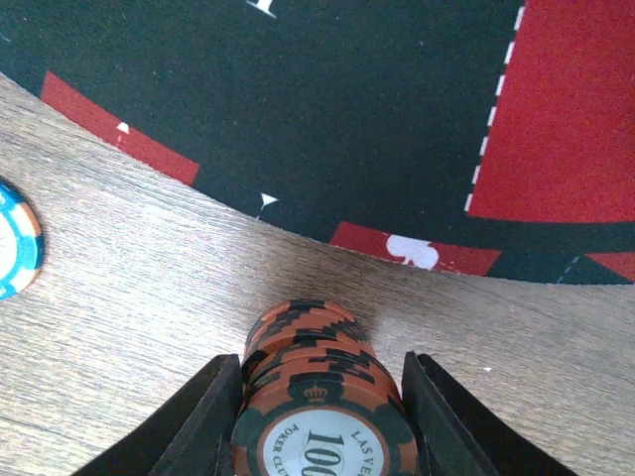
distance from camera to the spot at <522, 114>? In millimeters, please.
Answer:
98 millimetres
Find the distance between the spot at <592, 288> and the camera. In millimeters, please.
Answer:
114 millimetres
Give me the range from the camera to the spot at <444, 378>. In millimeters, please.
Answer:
76 millimetres
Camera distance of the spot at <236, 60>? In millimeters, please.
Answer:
96 millimetres
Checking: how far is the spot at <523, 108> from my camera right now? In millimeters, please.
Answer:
98 millimetres
